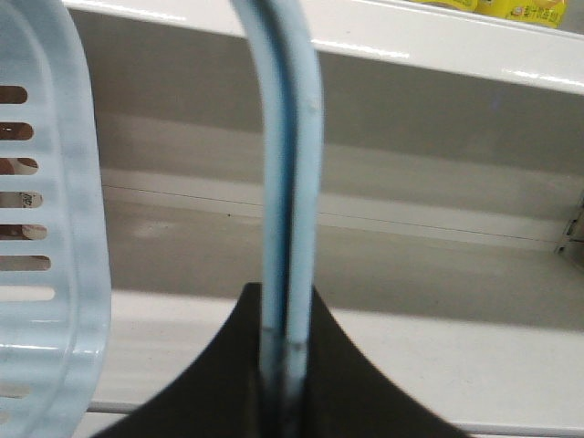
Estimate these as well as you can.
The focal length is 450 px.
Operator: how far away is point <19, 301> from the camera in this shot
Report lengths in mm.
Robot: 235 mm
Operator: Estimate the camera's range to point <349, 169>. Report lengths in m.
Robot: 0.64 m
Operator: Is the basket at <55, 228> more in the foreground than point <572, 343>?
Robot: yes
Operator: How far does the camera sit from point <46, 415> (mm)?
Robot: 220 mm
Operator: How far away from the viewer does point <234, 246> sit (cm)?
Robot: 53 cm
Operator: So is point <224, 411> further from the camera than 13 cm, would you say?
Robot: no
